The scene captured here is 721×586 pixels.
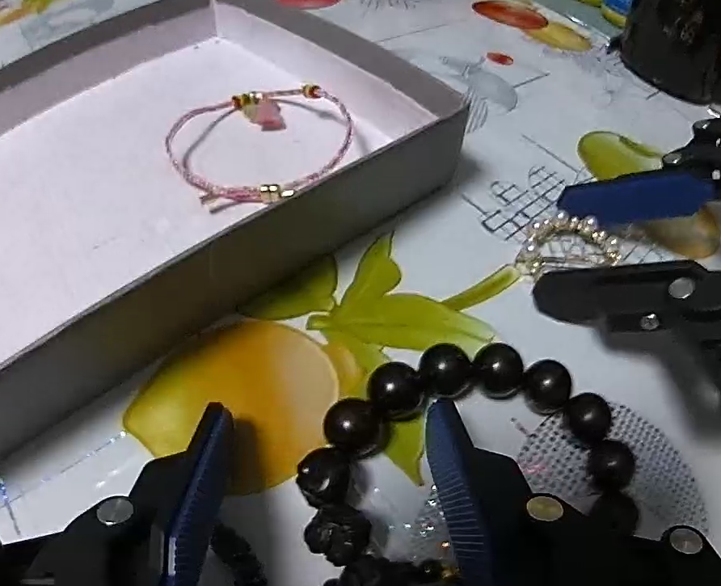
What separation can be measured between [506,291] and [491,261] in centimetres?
1.3

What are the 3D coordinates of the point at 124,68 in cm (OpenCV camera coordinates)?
(-13.2, -12.9, 24.0)

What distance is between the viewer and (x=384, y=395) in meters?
0.123

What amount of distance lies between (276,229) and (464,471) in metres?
0.080

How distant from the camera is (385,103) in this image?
19.5 centimetres

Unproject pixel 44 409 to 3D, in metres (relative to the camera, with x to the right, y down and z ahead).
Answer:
(-0.085, 0.032, 0.112)

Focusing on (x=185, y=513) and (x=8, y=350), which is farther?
(x=8, y=350)

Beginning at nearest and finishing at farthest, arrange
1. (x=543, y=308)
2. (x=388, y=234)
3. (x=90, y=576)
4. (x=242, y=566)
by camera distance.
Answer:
(x=90, y=576)
(x=242, y=566)
(x=543, y=308)
(x=388, y=234)

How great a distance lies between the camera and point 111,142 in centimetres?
20.0

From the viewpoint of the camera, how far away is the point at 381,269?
0.534 feet

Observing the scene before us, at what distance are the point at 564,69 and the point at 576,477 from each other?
0.252 m

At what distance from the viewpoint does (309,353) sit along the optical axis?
142 millimetres

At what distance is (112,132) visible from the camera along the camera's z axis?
0.205m

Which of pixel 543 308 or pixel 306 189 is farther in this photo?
pixel 543 308

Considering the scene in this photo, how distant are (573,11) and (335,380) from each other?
1.287 feet

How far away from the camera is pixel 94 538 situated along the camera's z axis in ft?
0.210

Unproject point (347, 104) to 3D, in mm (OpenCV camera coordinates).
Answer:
(-5, -85, 215)

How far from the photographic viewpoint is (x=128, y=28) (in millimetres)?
227

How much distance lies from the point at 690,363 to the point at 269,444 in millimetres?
140

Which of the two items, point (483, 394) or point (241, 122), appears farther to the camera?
point (241, 122)

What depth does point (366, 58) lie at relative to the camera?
0.633ft

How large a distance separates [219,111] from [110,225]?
0.081m

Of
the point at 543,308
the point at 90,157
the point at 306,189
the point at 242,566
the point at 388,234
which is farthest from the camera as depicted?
the point at 90,157
